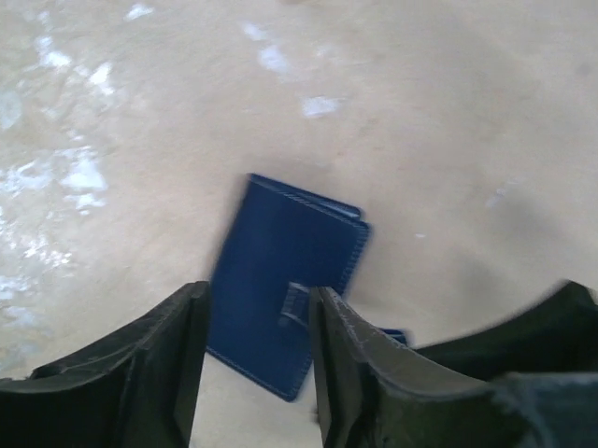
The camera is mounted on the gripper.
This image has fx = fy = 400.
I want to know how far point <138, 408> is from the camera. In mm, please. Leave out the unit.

71

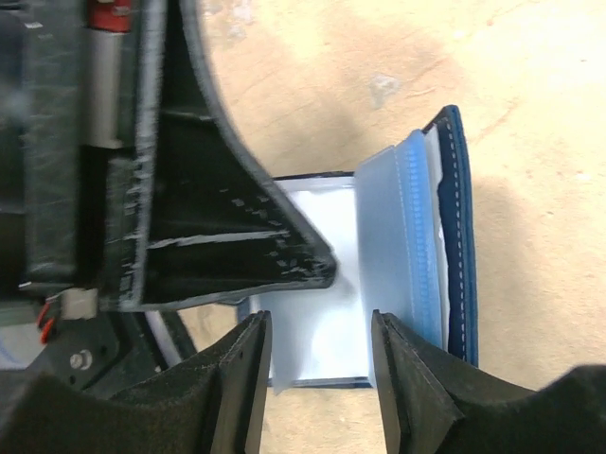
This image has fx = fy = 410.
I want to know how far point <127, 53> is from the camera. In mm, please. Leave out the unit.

104

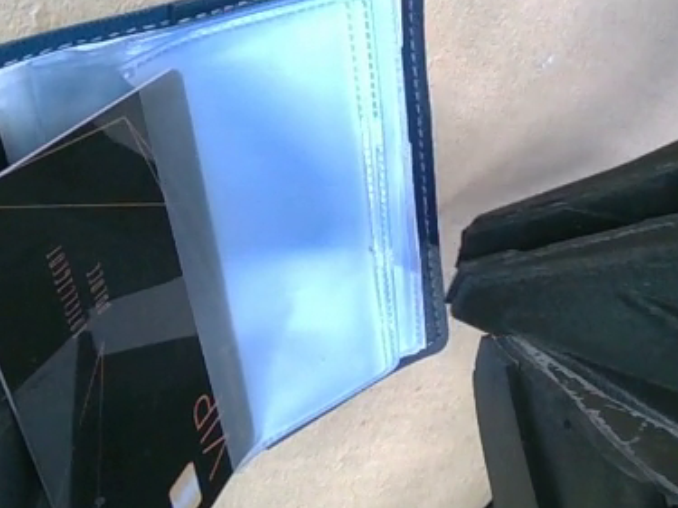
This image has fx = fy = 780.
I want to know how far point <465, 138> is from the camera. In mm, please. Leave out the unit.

198

